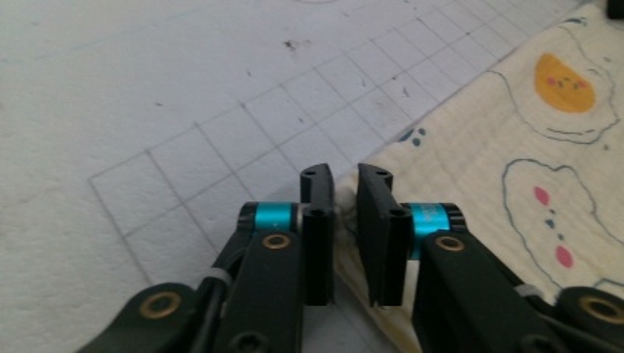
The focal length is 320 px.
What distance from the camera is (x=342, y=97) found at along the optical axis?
0.141 m

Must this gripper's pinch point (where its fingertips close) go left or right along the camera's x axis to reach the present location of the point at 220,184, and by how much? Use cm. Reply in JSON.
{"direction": "left", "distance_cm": 4.2}

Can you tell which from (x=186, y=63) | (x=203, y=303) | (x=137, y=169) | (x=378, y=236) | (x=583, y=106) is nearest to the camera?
(x=203, y=303)

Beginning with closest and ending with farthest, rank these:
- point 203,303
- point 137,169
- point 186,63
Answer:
point 203,303 < point 137,169 < point 186,63

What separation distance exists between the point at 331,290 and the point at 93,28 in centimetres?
14.3

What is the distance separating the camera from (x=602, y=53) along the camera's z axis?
19.7 cm

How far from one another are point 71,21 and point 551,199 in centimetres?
20.9

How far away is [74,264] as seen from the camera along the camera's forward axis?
9.2 cm

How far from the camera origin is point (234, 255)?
73 millimetres

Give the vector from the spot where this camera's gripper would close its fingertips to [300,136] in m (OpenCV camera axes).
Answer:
(-0.014, -0.024, 0.014)

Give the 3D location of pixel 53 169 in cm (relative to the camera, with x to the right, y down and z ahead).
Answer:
(-8.4, -0.2, 10.3)

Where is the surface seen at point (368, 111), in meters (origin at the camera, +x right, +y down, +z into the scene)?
(0.025, -0.029, 0.141)

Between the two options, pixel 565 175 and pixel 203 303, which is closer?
pixel 203 303

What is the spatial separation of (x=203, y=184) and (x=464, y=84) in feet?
0.442

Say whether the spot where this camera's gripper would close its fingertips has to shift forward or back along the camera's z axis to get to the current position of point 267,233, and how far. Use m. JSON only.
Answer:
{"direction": "back", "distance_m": 0.044}

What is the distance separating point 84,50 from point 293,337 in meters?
0.141

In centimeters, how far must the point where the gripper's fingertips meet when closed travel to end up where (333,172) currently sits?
1.1

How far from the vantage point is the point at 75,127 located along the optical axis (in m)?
0.111

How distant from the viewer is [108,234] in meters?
0.097

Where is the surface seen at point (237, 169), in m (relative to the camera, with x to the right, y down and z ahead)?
(-0.027, -0.002, 0.116)

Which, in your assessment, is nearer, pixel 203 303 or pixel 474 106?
pixel 203 303

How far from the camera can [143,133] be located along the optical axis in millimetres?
115

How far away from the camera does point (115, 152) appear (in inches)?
4.33

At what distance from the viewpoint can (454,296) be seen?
0.054 m

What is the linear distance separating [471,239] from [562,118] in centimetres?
14.0

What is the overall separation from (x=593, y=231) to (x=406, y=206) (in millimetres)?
92

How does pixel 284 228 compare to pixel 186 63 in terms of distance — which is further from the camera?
pixel 186 63
